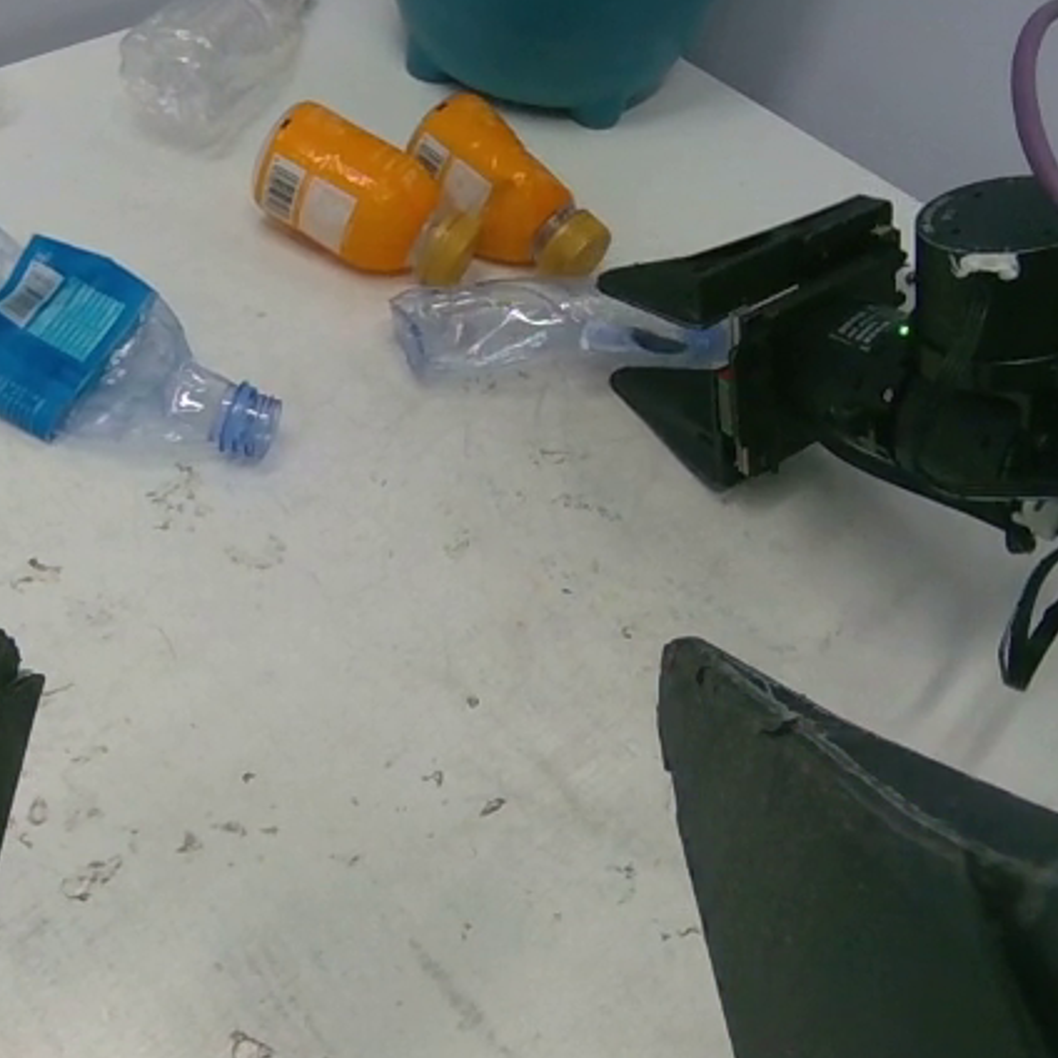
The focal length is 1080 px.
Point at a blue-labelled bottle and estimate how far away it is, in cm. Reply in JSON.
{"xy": [51, 338], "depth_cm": 49.7}
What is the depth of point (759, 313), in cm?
44.3
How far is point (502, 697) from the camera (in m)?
0.435
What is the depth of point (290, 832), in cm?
39.3
